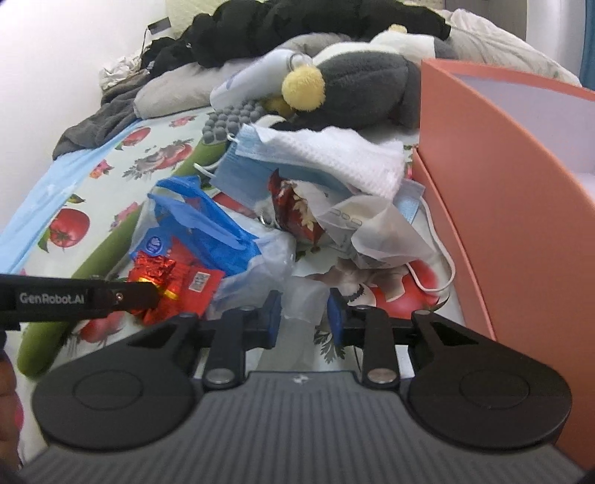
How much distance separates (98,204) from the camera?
324 millimetres

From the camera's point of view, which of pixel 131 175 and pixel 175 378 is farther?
pixel 131 175

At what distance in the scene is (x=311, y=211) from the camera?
18.6cm

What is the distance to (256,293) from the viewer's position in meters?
0.162

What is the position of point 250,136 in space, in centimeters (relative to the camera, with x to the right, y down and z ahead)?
(-4.2, -7.5, 20.9)

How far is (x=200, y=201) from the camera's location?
0.196m

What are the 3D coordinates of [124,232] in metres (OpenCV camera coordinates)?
(-0.183, 0.002, 0.241)

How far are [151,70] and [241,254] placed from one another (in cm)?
96.9

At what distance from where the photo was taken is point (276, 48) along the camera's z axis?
1.640 feet

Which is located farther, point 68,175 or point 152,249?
point 68,175

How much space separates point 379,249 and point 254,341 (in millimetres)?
114

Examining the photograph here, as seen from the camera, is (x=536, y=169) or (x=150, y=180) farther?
(x=150, y=180)

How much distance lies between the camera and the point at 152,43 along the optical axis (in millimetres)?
1301

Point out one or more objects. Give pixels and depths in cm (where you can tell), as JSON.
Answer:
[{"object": "orange box", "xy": [502, 179], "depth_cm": 10.6}, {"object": "clear plastic wrapper", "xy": [293, 294]}, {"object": "white cloth", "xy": [334, 156], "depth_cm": 20.4}]

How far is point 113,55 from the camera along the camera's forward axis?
1.241m

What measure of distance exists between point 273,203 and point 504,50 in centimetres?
77.4

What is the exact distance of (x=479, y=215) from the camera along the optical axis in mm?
134

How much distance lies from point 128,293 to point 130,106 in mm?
730
